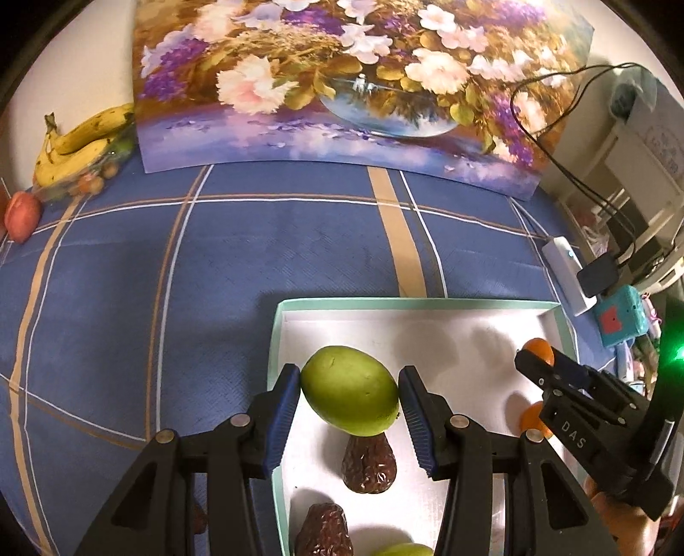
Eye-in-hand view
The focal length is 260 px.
Operator: Are the camera and the flower painting seen at <342, 81> more than 8.5 cm apart? Return a boolean.
Robot: True
Operator: Are the camera and the dark wrinkled fruit seen at <369, 464> more than 20 cm apart? Return a boolean.
Robot: False
Operator: Are the camera and the spot at pixel <327, 354> more than 30 cm apart? Return a boolean.
Robot: False
Operator: Are the camera and the green fruit seen at <349, 398> more than 6.9 cm apart? Return a boolean.
Robot: True
